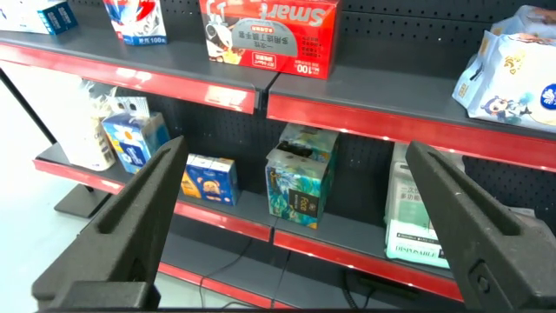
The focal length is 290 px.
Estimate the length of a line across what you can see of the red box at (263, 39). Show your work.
Actual size ≈ 23.0 cm
Opposite edges: (207, 39), (335, 39)
Size in pixels = 335 − 207 = 128 px
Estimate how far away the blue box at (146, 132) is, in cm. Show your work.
Actual size ≈ 14.6 cm
Opposite edges: (114, 148), (165, 124)
Size in pixels = √((165 − 114)² + (148 − 124)²) = 56 px
Depth = focal length × actual size ÷ size in pixels = 290 × 14.6 ÷ 56 = 75.6 cm
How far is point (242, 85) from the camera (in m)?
0.475
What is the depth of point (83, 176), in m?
0.840
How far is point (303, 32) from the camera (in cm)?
45.5
